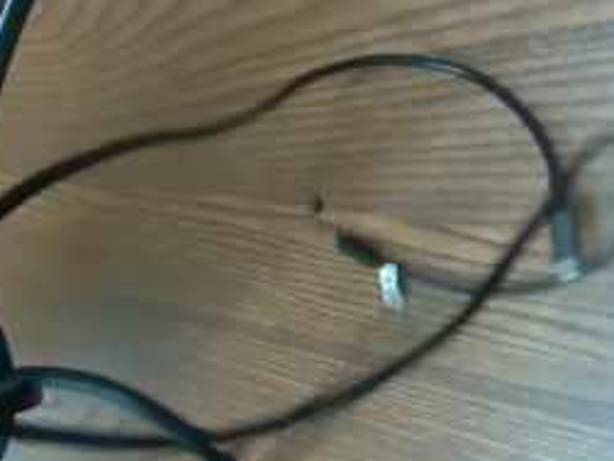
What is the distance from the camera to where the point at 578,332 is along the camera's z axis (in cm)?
36.3

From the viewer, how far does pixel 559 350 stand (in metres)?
0.369

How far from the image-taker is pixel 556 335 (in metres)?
0.368

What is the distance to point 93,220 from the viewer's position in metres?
0.524

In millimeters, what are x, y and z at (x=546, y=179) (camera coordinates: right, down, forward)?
(105, -23, 359)

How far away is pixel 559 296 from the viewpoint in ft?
1.197

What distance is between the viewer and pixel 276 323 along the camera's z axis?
454 millimetres

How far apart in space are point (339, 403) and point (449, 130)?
0.162 meters

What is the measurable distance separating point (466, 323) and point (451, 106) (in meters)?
0.105

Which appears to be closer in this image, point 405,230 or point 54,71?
point 405,230

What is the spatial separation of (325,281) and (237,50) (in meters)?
0.136

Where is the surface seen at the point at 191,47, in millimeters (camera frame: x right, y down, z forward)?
(-68, -106, 455)

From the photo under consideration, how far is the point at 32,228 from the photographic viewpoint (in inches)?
22.11

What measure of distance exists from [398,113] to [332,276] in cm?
9.5

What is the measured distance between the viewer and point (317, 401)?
447 millimetres

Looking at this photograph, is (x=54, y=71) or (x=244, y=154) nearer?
(x=244, y=154)

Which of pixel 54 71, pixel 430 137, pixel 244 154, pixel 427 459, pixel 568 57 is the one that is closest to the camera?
pixel 568 57

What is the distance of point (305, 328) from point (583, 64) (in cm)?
19.8

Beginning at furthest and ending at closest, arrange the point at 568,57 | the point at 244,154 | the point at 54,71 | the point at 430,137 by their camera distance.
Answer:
1. the point at 54,71
2. the point at 244,154
3. the point at 430,137
4. the point at 568,57

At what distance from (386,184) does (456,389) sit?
0.108 m

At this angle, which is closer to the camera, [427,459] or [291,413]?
[427,459]

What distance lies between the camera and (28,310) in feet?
1.907

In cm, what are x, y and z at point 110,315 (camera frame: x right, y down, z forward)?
(-13.4, 5.8, 53.0)
